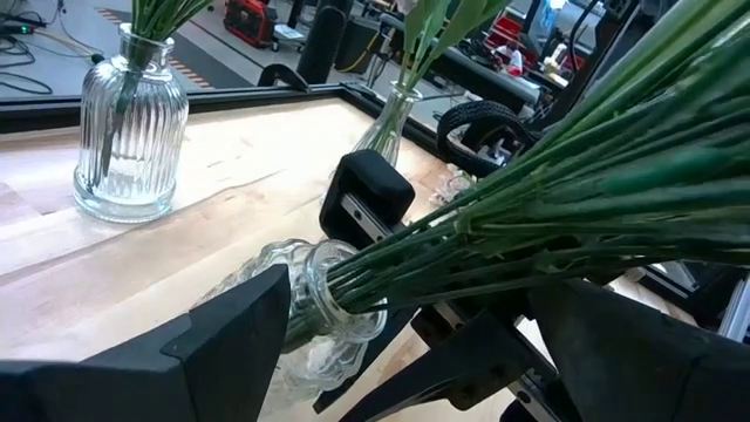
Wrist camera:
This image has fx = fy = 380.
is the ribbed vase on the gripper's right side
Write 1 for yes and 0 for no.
0
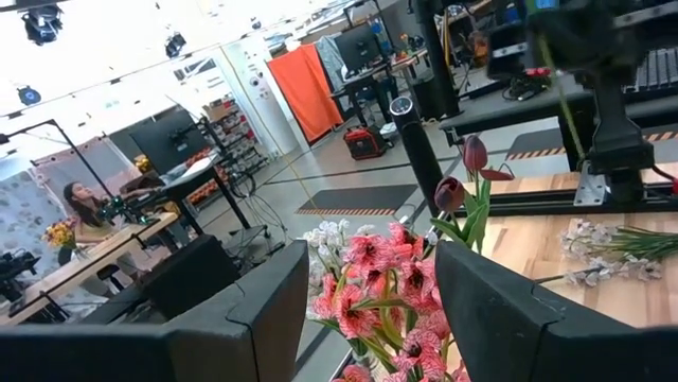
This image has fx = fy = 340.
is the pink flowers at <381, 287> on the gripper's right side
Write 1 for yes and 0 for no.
1
